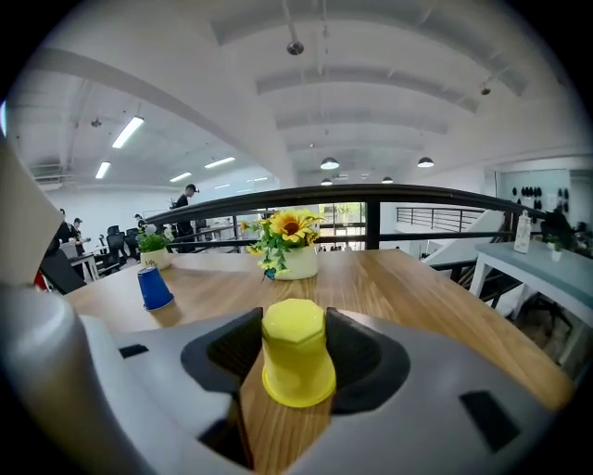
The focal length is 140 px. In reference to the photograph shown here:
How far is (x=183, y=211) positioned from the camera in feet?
2.330

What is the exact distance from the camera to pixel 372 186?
526 millimetres

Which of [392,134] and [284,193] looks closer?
[284,193]

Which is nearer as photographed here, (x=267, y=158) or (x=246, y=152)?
(x=246, y=152)

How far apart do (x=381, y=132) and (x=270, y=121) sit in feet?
10.727

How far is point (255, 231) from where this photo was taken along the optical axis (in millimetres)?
362

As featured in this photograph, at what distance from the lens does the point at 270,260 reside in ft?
0.882

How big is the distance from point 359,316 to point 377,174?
6.504m

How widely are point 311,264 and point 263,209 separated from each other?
42.2 cm

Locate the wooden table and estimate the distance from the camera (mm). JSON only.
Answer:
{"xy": [417, 298], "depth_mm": 192}

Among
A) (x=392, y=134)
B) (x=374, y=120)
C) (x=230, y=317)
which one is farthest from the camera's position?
(x=392, y=134)

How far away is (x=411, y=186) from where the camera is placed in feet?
1.624

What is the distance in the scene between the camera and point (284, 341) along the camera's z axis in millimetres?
81

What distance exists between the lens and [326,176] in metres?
5.673

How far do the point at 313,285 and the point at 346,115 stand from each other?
4.433 m

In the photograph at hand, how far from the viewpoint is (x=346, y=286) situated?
27.2 centimetres

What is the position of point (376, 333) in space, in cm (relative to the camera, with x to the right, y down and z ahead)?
(3.8, 4.2, 5.2)

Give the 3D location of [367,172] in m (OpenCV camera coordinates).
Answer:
(2.912, -2.817, 4.952)
